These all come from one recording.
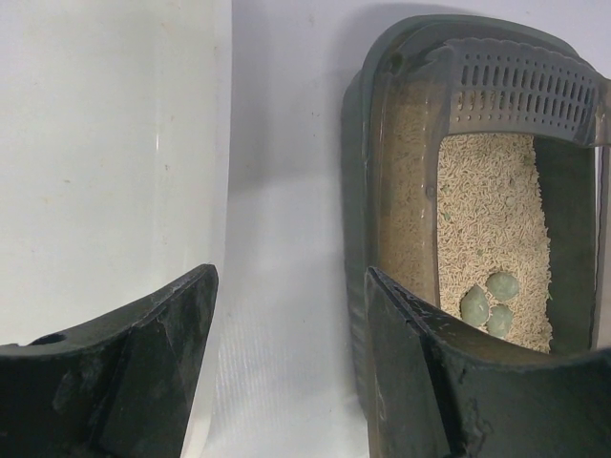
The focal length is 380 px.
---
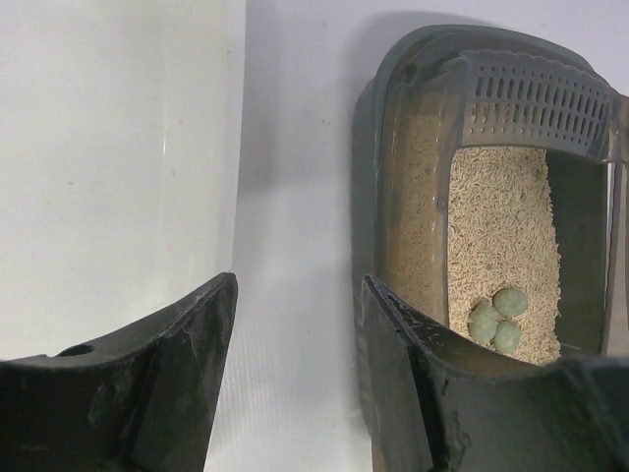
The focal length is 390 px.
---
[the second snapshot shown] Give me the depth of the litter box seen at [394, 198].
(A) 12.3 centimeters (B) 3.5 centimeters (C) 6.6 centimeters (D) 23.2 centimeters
D
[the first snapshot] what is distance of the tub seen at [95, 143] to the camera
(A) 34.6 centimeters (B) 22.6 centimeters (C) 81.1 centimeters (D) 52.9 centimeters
B
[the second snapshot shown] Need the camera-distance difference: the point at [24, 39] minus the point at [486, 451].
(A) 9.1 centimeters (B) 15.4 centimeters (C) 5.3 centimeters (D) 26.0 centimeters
B
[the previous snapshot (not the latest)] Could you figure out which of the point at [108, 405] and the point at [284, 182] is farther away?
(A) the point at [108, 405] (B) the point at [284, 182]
B
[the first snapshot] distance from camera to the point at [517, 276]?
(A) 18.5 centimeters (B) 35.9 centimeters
B
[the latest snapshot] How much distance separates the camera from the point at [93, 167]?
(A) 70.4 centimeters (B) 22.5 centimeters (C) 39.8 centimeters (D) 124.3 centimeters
B
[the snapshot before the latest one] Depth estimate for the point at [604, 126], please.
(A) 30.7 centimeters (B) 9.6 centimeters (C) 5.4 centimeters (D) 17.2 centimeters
A
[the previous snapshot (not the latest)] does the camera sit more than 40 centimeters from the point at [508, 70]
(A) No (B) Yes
A
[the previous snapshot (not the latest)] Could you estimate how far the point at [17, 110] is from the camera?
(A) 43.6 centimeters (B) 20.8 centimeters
B
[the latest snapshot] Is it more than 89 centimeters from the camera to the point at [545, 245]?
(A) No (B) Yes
A
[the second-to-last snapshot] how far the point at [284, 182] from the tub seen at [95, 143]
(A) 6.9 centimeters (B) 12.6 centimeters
B
